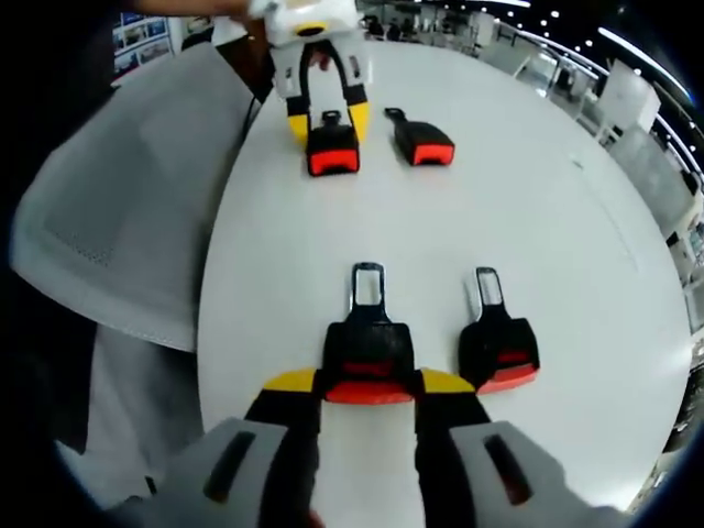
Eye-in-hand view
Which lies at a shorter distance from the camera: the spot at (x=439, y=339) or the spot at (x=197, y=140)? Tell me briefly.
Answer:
It looks like the spot at (x=439, y=339) is nearer.
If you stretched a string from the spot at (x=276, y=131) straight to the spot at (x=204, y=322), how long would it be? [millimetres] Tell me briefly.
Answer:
Approximately 259 millimetres.
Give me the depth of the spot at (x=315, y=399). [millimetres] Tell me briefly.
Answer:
Close to 80 millimetres.
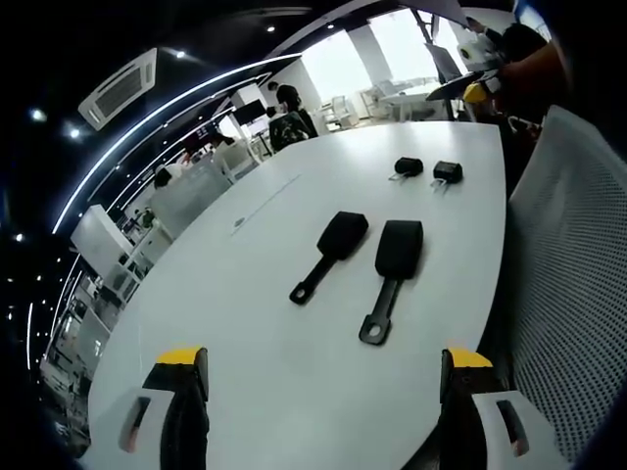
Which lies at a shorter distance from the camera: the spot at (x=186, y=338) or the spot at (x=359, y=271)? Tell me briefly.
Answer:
It looks like the spot at (x=359, y=271) is nearer.
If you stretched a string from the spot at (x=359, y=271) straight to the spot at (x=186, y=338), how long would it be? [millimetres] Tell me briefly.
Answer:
Approximately 331 millimetres.
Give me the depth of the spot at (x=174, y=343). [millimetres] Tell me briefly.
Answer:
Close to 304 millimetres.
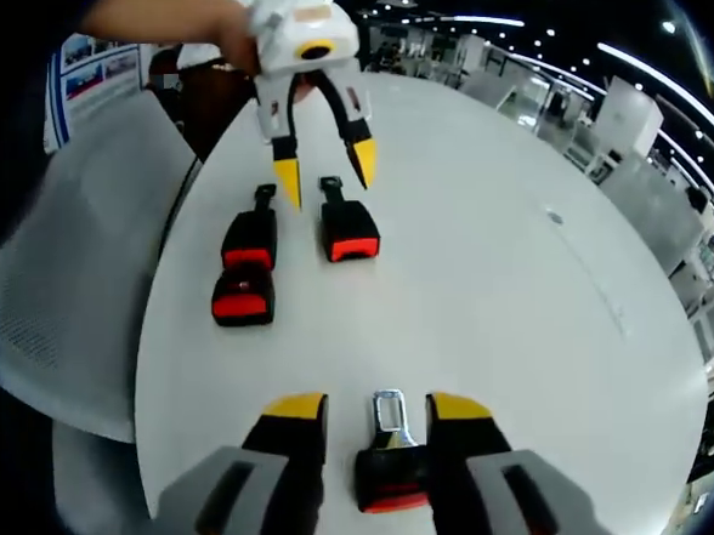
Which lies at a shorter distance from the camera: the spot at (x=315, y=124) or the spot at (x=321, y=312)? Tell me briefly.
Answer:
It looks like the spot at (x=321, y=312) is nearer.
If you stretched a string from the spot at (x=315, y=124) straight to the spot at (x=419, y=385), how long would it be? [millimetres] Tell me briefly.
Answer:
Approximately 540 millimetres.
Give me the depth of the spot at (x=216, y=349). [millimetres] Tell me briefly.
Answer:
Close to 178 millimetres.
